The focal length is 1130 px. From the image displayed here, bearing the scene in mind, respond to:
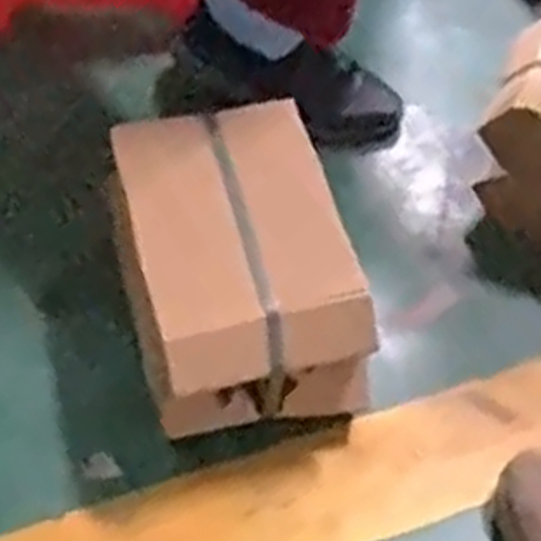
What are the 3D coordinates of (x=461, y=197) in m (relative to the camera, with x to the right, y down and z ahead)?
(0.188, -0.072, 1.120)

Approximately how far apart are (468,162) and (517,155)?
0.101 m

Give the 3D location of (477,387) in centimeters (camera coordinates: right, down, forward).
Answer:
(17.3, 9.7, 95.0)

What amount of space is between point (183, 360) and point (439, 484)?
0.775ft

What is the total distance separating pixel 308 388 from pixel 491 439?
0.532ft

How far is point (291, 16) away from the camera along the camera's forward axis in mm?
1095

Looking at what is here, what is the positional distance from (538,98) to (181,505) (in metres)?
0.465

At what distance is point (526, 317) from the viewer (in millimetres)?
1040

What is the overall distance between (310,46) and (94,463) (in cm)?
47.1

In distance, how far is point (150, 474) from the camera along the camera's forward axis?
2.890 feet

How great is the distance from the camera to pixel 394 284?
1.054 metres

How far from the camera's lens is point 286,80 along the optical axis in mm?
1125

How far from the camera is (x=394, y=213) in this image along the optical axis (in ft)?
3.647

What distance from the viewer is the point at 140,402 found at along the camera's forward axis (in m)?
0.898

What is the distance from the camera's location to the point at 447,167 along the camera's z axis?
114.0 cm

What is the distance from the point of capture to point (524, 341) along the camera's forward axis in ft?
3.350

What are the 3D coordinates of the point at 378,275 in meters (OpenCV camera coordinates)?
(0.100, 0.005, 1.058)

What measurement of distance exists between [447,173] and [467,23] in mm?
386
